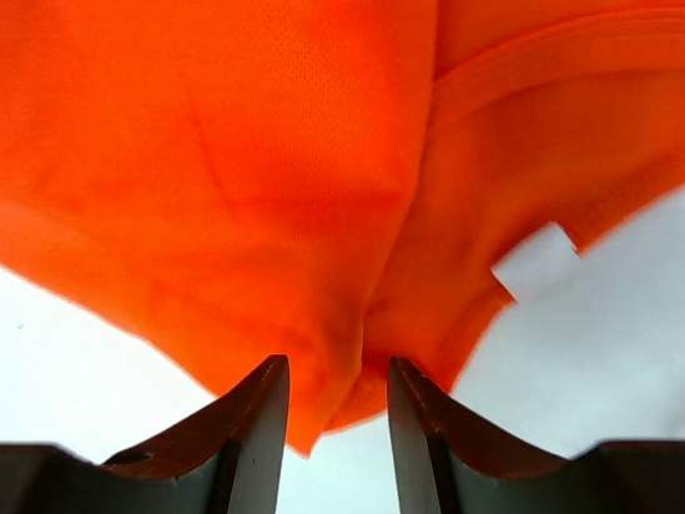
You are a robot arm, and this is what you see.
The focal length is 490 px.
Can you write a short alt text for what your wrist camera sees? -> A robot gripper's two dark fingers reach toward a bright orange piece of fabric with a small white tag, lying on a white surface.
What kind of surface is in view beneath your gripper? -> It is a plain white surface.
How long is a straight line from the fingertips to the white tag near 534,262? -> About 0.075 m
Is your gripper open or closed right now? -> It's open.
